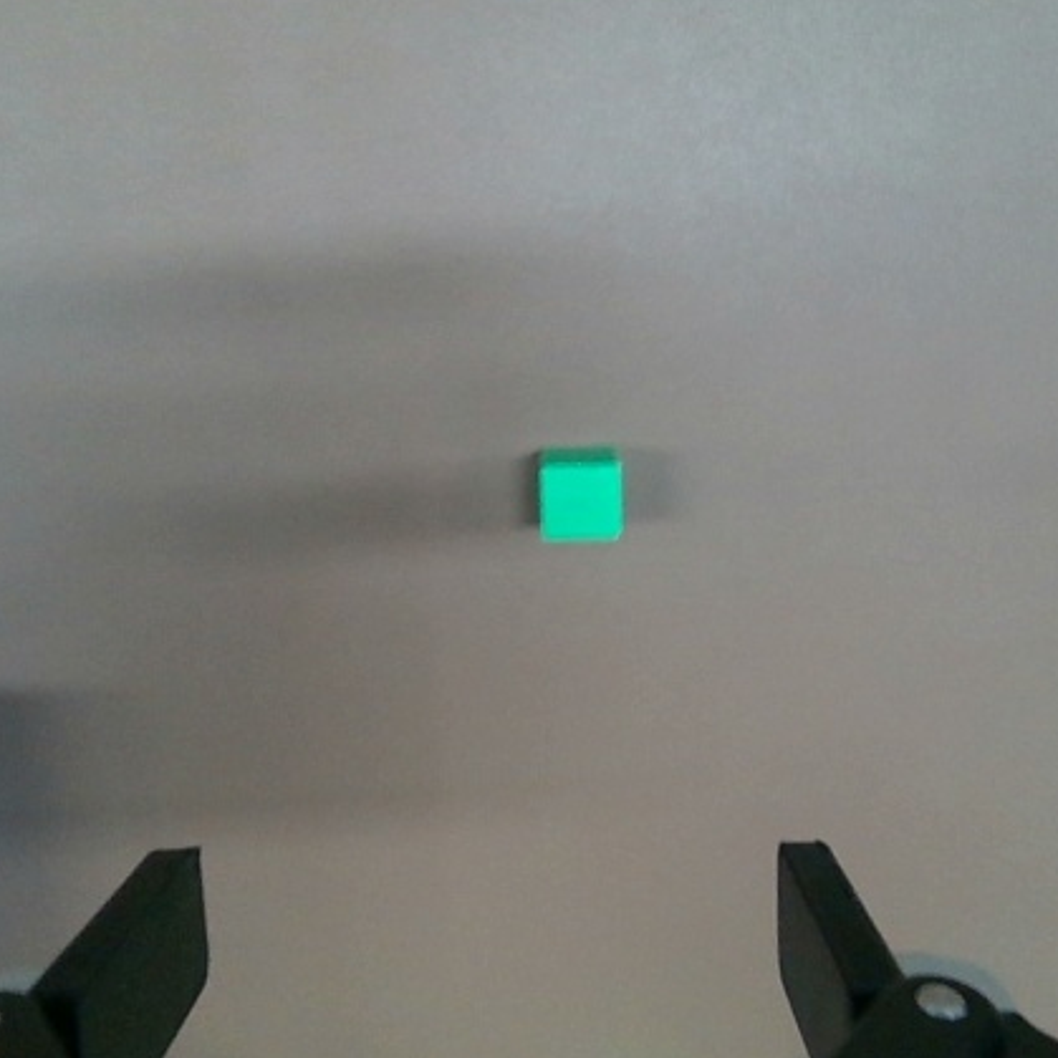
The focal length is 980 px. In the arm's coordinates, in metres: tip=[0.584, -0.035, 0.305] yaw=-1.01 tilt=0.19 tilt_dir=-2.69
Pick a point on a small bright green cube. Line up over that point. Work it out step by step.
Small bright green cube: pixel (582, 478)
Going straight down, the gripper lands at: (540, 434)
Gap right in the image: about 0.020 m
Gap up in the image: about -0.017 m
Image right, in the arm's axes = (cos(yaw), sin(yaw)) = (cos(-1.01), sin(-1.01)) = (0.532, -0.847)
Image up, in the arm's axes = (-sin(yaw), cos(yaw)) = (0.847, 0.532)
Move = gap right * image right + gap up * image up = 0.020 * (0.532, -0.847) + (-0.017) * (0.847, 0.532) = (-0.004, -0.026) m
Goal = tip + move = (0.584, -0.035) + (-0.004, -0.026) = (0.580, -0.061) m
Distance to move = sqrt((-0.004)^2 + (-0.026)^2) = 0.026 m
Lined up already (within 0.02 m)? 0.026 >= 0.02, so no
